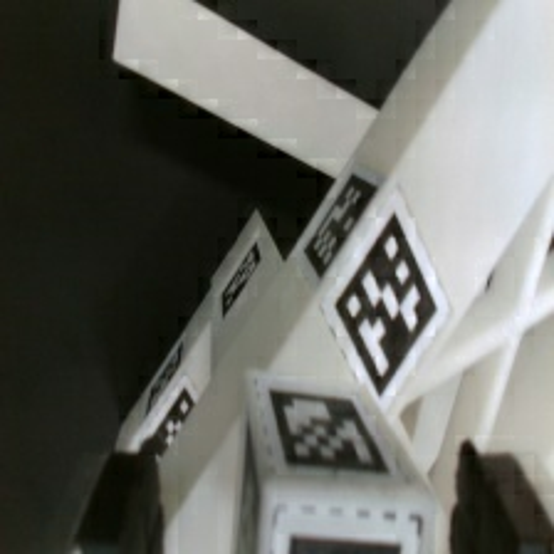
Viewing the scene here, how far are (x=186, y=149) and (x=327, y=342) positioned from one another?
108 millimetres

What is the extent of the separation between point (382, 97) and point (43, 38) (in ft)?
0.497

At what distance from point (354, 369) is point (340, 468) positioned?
0.031 m

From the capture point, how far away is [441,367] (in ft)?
0.351

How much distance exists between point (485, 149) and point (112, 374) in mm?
166

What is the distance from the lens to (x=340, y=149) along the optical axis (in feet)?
0.529

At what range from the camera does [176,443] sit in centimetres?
11.9

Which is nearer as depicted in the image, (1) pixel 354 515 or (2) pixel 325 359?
(1) pixel 354 515

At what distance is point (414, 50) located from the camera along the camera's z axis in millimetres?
189

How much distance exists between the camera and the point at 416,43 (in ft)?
0.619

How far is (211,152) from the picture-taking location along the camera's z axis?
0.593ft

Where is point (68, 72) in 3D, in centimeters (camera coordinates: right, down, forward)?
(-9.1, -4.8, 16.8)

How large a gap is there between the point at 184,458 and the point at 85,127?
0.353 feet

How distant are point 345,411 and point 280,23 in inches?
4.96

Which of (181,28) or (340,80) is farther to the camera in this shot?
(340,80)

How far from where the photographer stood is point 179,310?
18.8 cm

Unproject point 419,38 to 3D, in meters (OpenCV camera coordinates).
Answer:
(0.066, -0.063, 0.189)

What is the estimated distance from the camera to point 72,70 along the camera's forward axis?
0.551 ft

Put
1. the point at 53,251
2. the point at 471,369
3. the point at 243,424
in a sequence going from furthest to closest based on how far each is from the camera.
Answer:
the point at 53,251
the point at 471,369
the point at 243,424

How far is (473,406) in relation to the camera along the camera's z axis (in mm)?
119

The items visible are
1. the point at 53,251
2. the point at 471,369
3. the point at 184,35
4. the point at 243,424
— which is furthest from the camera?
the point at 53,251

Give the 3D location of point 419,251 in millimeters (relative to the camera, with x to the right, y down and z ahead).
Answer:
(34, -3, 95)

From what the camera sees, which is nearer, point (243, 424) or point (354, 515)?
point (354, 515)
